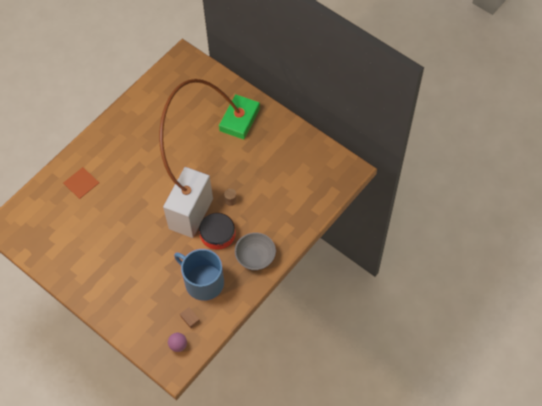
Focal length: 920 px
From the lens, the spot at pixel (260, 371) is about 2.89 meters away.
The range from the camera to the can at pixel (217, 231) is 2.15 meters.
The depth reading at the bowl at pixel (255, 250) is 2.16 meters.
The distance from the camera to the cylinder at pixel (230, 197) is 2.19 meters.
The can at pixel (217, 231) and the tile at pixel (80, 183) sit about 0.37 meters from each other.
